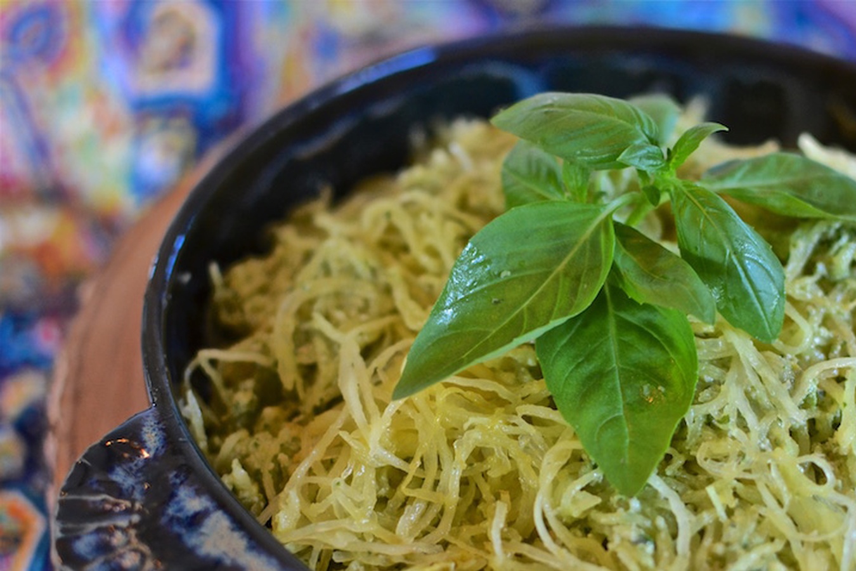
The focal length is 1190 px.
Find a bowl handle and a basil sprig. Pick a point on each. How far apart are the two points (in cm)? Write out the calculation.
Bowl handle: pixel (150, 510), depth ≈ 22.3 cm
Basil sprig: pixel (617, 267), depth ≈ 25.0 cm
Gap across the image ≈ 10.1 cm
Depth gap = 25.0 - 22.3 = 2.7 cm
Straight-line distance = √(gap across the image² + depth gap²) = √(10.1² + 2.7²) = 10.5 cm
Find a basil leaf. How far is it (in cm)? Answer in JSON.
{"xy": [512, 288], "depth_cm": 24.5}
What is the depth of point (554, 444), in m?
0.247
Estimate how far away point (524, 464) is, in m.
0.245
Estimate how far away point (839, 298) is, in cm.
27.4
